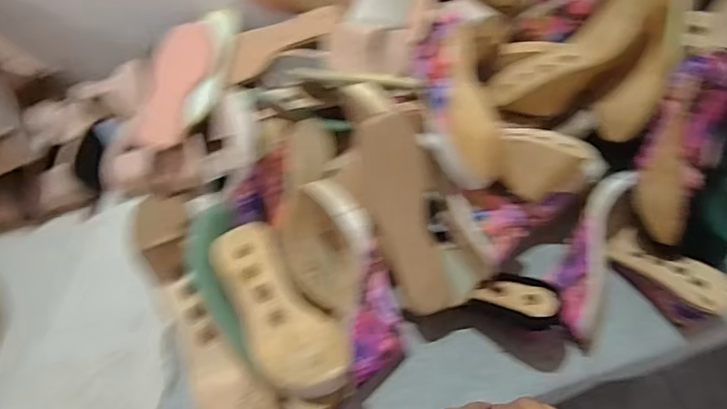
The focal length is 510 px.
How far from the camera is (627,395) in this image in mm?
1174

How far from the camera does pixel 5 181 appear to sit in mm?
760

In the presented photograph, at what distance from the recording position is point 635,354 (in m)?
0.609

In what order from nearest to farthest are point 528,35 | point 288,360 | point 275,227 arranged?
point 288,360 < point 275,227 < point 528,35

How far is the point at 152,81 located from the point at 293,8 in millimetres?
246

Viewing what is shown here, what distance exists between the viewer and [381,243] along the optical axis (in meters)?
0.615

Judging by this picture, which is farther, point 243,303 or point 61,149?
point 61,149

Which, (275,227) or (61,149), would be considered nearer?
(275,227)

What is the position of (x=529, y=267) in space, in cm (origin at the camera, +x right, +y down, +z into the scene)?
(22.2, 8.4, 65.3)

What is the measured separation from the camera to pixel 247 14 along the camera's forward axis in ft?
2.773

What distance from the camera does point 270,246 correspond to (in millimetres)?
617

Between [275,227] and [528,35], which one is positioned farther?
[528,35]

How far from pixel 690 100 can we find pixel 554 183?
0.176m

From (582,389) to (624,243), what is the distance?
20.1 centimetres

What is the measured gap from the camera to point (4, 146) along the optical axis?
2.406 feet

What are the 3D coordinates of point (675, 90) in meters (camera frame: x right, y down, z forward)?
(0.353, -0.129, 0.538)

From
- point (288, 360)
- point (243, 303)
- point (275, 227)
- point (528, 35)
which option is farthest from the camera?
point (528, 35)

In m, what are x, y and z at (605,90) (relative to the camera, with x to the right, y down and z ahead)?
(0.325, -0.153, 0.650)

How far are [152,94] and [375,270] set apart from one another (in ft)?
1.422

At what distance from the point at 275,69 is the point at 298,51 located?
0.157 ft

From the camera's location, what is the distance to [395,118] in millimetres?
587

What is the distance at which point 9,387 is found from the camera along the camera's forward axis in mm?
646

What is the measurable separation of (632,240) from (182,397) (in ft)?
1.946
